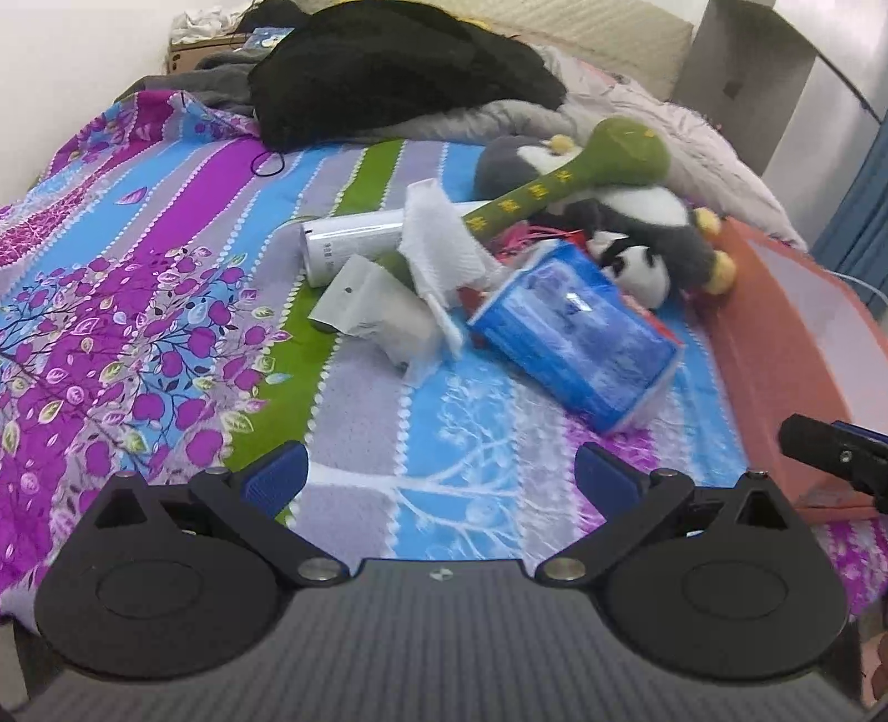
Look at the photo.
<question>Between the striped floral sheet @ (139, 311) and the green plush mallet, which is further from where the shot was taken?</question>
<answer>the green plush mallet</answer>
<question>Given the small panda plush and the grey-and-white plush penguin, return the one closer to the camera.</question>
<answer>the small panda plush</answer>
